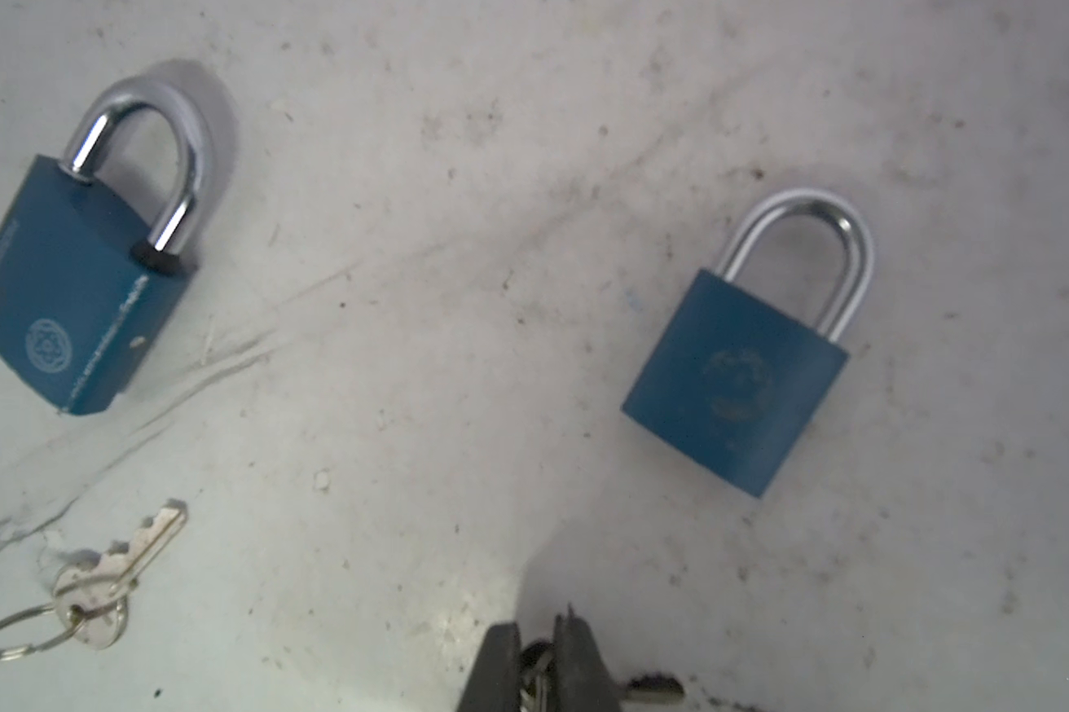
Q: Putting the big padlock at 81,275 into the spot the small padlock at 739,374 currently occupies means moving it which way in the image, left or right?
A: right
Q: Splitting the photo down the middle, which half would be safe to throw away if the small padlock at 739,374 is needed, left or right?
A: left
Q: Pushing it toward the image centre, which direction does the big padlock at 81,275 go: left or right?
A: right
